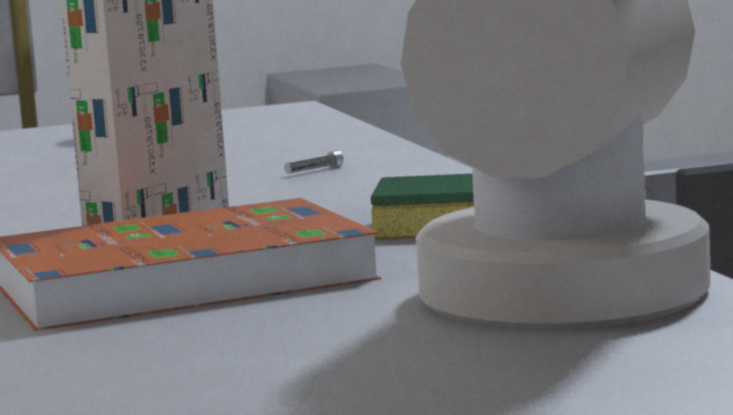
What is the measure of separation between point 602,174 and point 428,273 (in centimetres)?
9.3

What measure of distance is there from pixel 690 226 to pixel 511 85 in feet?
0.369

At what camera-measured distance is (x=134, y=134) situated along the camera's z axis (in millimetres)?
969

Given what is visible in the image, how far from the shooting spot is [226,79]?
476.0 centimetres

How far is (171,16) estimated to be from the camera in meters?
0.986

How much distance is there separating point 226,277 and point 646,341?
22.4 centimetres

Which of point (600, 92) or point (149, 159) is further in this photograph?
point (149, 159)

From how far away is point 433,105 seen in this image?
0.778 m

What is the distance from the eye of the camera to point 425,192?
980 mm

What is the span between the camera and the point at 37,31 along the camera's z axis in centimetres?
459.5

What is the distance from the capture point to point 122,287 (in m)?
0.838

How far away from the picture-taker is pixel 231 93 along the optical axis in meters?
4.770

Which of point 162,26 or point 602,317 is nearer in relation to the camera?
point 602,317

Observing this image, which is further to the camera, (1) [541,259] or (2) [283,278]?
(2) [283,278]

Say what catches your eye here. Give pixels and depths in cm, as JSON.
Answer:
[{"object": "bolt", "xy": [316, 162], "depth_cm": 122.9}]

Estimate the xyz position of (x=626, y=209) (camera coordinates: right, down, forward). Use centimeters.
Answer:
(11.9, 0.1, 79.3)

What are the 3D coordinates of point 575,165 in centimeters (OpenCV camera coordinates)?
(9.4, -1.9, 77.9)

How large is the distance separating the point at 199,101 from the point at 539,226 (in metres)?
0.292
